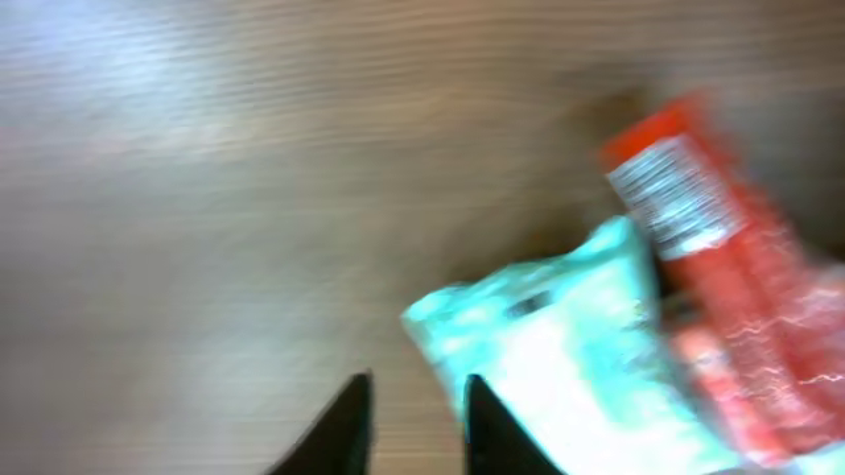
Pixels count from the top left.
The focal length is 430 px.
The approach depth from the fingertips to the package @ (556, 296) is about 2 inches.
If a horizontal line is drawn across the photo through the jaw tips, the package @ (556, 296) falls above it.
